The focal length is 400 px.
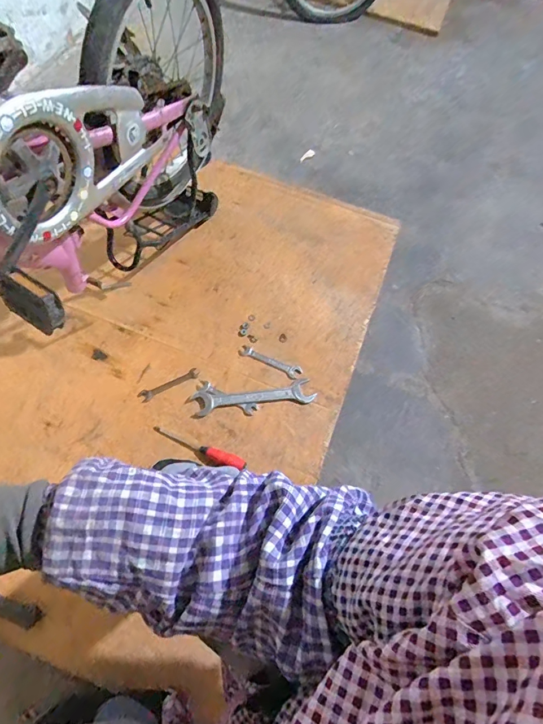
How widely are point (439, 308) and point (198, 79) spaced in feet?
2.657

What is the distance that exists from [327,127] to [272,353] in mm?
772

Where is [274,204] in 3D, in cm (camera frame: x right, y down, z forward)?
(0.7, -44.4, 114.1)

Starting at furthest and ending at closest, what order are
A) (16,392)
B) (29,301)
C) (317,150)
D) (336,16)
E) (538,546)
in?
(336,16) > (317,150) > (16,392) > (29,301) > (538,546)

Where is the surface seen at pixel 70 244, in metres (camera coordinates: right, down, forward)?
(-0.372, -0.217, 0.747)

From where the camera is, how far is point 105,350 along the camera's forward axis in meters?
0.958

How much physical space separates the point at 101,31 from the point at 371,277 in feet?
2.591

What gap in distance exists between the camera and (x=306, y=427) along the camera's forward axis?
91.9 centimetres

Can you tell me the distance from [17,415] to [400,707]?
3.130ft

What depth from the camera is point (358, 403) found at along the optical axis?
98.8 cm

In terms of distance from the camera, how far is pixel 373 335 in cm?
105.1

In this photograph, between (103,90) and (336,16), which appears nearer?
(103,90)

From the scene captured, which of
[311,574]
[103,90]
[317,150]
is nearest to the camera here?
[311,574]

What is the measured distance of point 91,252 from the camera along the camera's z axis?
110.6cm

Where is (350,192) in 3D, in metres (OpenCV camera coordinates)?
(0.245, -0.526, 1.256)

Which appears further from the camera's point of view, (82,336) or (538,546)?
(82,336)

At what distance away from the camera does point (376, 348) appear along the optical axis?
103.9cm

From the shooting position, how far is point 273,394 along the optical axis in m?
0.934

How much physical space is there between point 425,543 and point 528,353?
1050 millimetres

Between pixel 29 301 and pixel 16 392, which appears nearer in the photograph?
pixel 29 301

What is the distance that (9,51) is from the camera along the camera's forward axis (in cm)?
58.2

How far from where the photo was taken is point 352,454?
3.123 feet

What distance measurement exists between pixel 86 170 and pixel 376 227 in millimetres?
786
